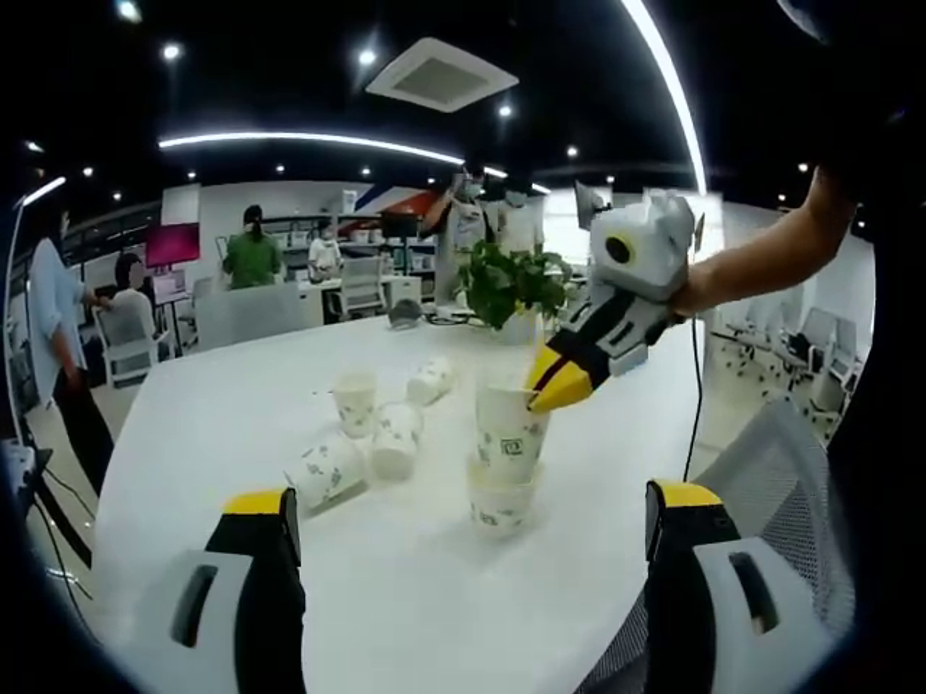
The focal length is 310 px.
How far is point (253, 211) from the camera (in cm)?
178.2
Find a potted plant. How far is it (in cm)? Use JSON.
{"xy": [510, 286], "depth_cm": 80.5}
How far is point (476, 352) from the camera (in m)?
0.85
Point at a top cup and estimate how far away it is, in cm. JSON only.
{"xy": [511, 431], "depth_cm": 23.2}
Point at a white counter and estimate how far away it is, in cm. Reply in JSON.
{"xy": [217, 420], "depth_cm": 41.8}
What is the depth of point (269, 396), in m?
0.53
